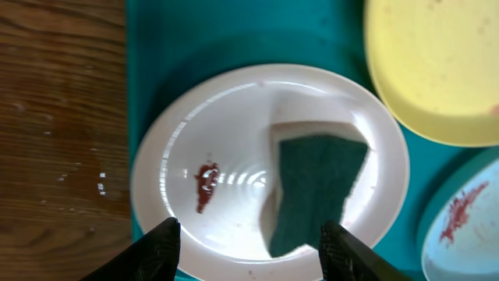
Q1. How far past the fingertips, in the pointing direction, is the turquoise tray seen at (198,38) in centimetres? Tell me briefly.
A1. 8.7 centimetres forward.

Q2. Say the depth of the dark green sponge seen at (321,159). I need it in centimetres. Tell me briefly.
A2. Roughly 14.9 centimetres.

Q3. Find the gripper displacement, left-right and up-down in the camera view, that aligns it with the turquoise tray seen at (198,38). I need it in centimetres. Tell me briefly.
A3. Just 3.0 centimetres to the left and 6.1 centimetres up.

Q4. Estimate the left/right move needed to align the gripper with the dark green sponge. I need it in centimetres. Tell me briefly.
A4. From here, 4.2 centimetres to the right.

